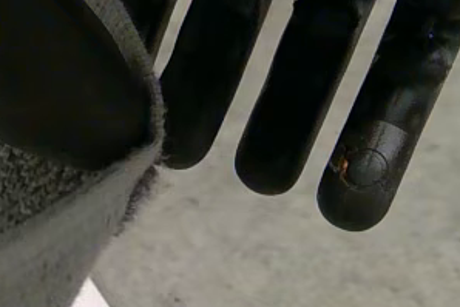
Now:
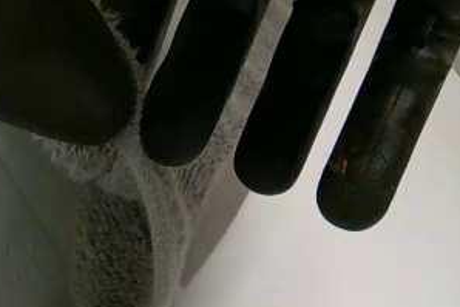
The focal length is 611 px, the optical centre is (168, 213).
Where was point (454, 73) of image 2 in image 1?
out of view
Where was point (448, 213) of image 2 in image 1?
out of view
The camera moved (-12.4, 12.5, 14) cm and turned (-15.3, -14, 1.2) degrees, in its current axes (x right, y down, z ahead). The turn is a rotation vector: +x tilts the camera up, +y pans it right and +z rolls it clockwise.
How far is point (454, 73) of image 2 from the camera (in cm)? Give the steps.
Same point in image 1: out of view, so can't triangulate
Estimated depth: about 59.9 cm
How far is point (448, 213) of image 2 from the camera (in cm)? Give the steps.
Same point in image 1: out of view, so can't triangulate
Estimated depth: about 38.6 cm
